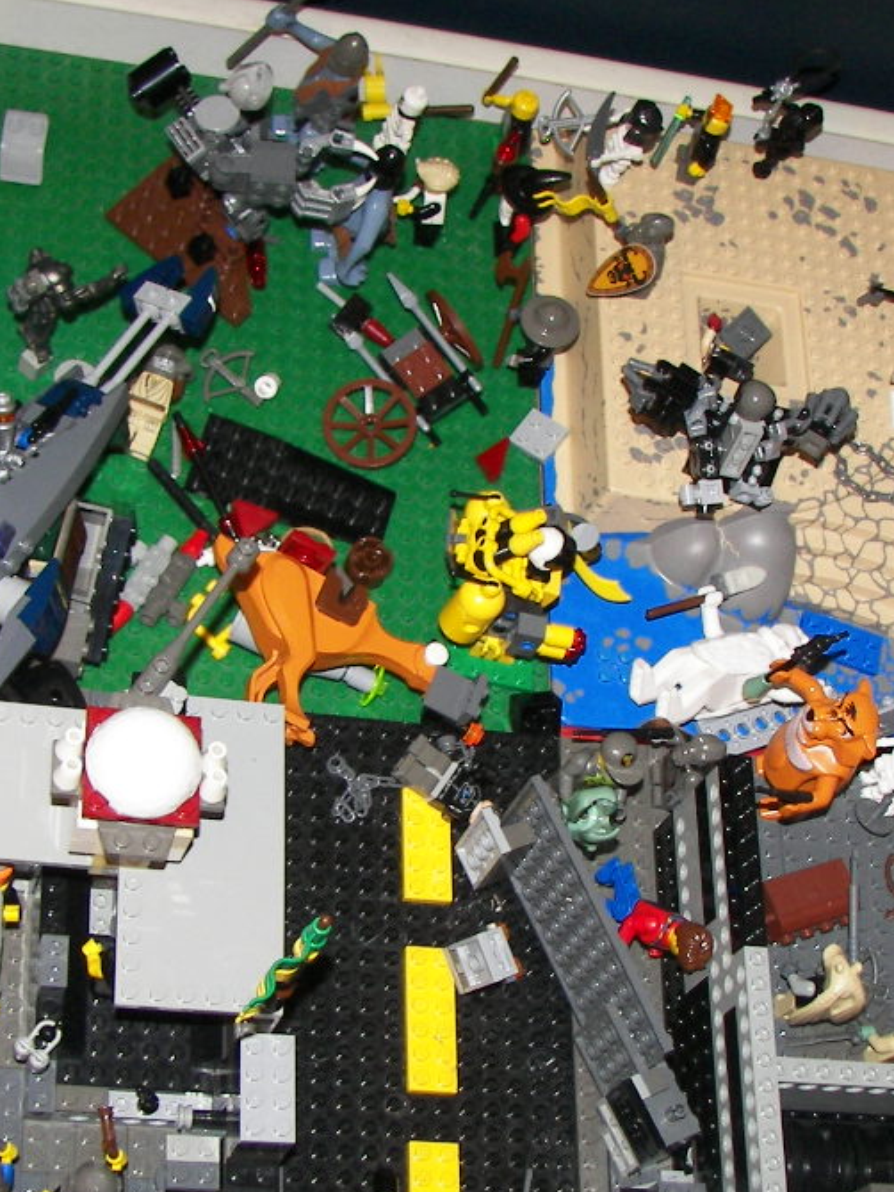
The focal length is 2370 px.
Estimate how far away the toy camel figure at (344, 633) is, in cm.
79.4
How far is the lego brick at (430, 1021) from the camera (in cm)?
77.5
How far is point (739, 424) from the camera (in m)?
0.802
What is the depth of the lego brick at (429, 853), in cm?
78.7
